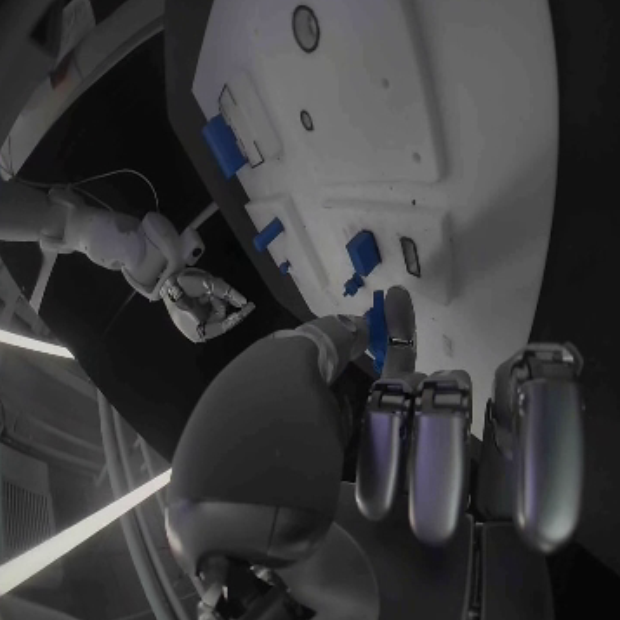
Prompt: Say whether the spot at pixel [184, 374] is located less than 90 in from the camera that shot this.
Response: yes

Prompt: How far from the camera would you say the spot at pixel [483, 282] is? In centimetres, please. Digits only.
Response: 10.8

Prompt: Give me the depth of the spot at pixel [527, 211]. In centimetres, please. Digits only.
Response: 6.8

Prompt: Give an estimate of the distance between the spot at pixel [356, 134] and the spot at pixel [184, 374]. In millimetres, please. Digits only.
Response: 1458

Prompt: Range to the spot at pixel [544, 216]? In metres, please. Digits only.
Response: 0.062

